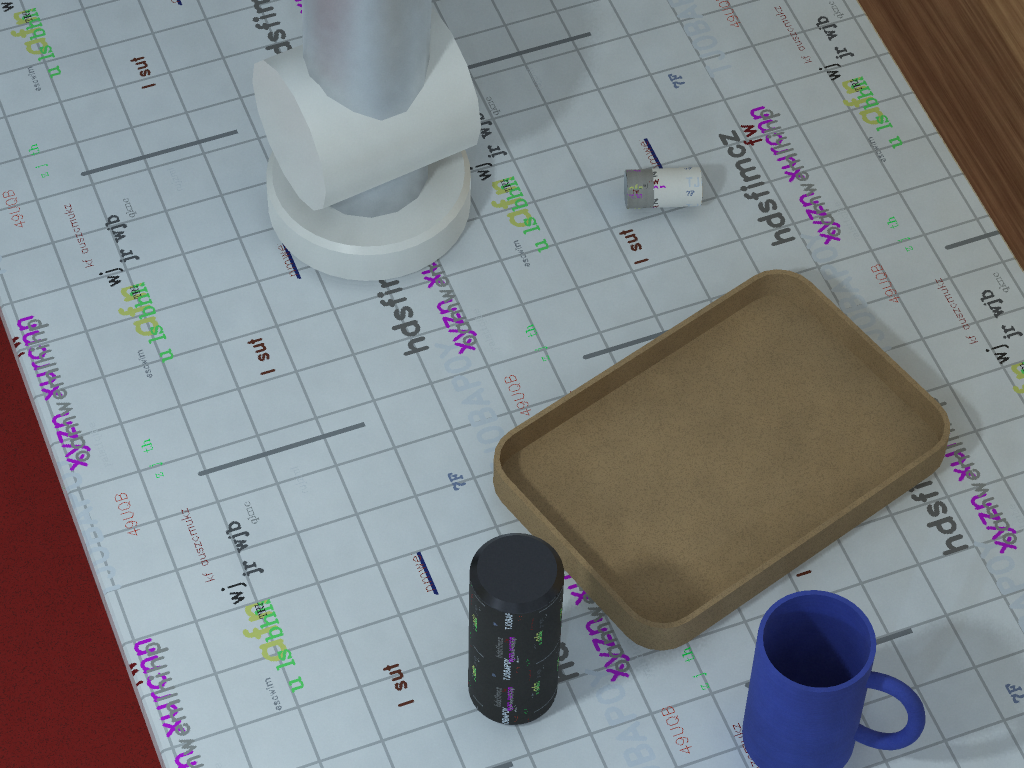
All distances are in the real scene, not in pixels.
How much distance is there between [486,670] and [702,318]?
12.48 inches

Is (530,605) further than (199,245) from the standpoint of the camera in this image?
No

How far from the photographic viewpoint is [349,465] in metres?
1.86

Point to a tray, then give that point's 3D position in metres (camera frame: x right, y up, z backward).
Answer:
[719,457], at (0.130, -0.046, -1.867)

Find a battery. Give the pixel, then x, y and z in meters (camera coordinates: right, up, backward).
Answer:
[663, 187], at (0.100, 0.130, -1.969)

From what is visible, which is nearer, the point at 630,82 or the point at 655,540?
the point at 655,540

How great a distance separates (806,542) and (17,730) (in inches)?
35.72

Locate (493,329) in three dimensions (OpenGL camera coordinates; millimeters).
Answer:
(-12, 35, -1927)

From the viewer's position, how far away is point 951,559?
1830 mm

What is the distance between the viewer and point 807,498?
1.85 m

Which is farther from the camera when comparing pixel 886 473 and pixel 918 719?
pixel 886 473

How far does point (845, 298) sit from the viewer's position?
1947 millimetres

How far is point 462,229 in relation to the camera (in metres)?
1.97

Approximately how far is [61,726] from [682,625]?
2.822 ft

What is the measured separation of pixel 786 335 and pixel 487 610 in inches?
14.32

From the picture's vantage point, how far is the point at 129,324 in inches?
75.74

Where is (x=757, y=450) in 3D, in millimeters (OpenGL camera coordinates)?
(154, -42, -1871)

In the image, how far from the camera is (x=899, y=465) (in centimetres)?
186.6

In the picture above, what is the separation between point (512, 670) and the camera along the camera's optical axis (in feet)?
5.58
